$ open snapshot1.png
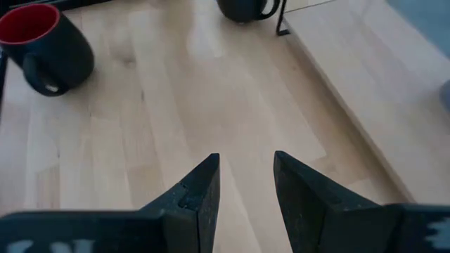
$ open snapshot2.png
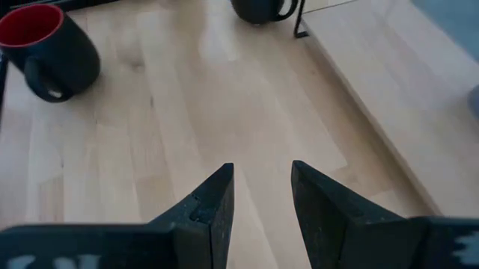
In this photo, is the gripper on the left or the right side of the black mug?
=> Right
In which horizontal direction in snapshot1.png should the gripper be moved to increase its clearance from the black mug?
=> Right
